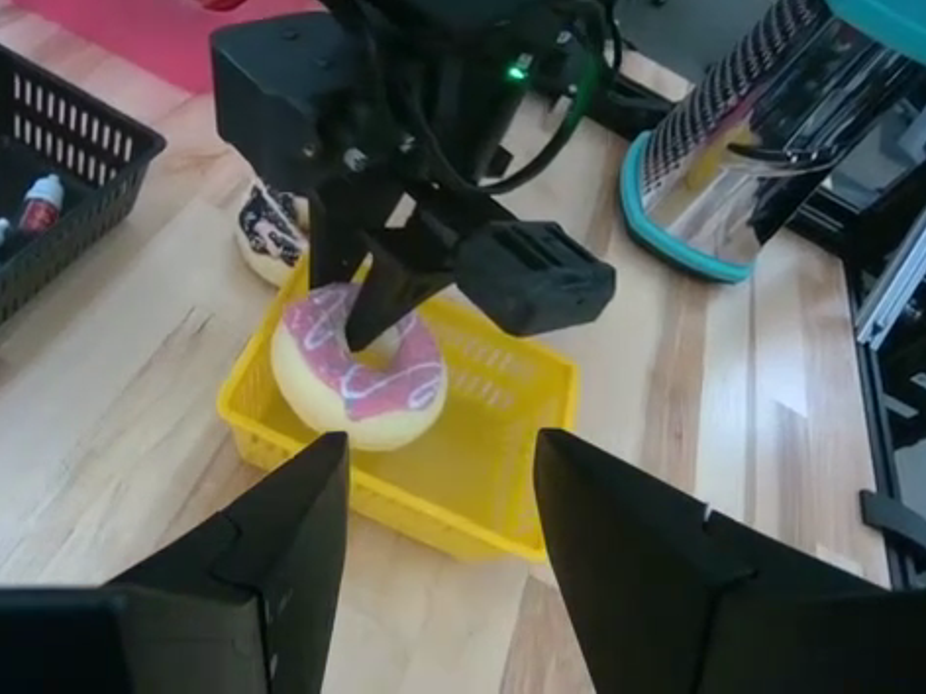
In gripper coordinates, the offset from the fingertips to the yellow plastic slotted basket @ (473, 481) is 3.2 cm to the right, 12.8 cm down and 19.8 cm forward.
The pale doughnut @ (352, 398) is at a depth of 25.8 cm.
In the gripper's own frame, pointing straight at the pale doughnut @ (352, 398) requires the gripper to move down.
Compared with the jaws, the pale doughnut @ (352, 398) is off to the left.
